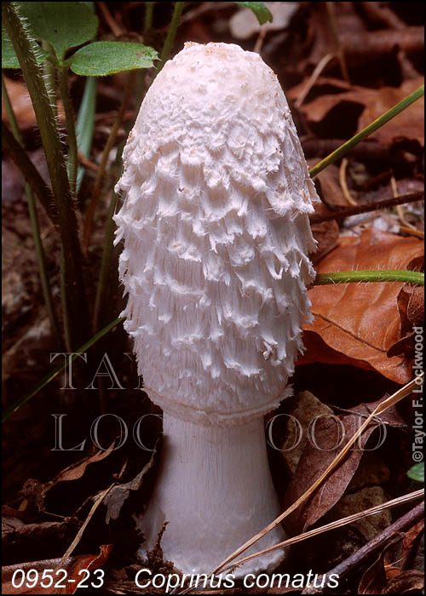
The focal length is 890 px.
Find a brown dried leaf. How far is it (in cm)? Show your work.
Position in the image: (323, 458)
Edges: (289, 528), (379, 400)
Apparent size = sqrt((379 - 289)**2 + (528 - 400)**2) = 156 px
True size ~ 4.1 cm
Depth = focal length * true size / apparent size = 890 * 4.1 / 156 = 23.4 cm
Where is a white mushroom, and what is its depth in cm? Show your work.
Position in the image: (213, 289)
Edges: (213, 566), (217, 47)
Apparent size = sqrt((217 - 213)**2 + (566 - 47)**2) = 519 px
True size ~ 11.9 cm
Depth = focal length * true size / apparent size = 890 * 11.9 / 519 = 20.4 cm
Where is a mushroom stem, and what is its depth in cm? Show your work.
Position in the image: (211, 495)
Edges: (206, 571), (216, 426)
Apparent size = sqrt((216 - 206)**2 + (571 - 426)**2) = 145 px
True size ~ 3.8 cm
Depth = focal length * true size / apparent size = 890 * 3.8 / 145 = 23.3 cm
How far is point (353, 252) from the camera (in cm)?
27.7
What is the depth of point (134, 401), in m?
0.270
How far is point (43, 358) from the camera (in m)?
0.313
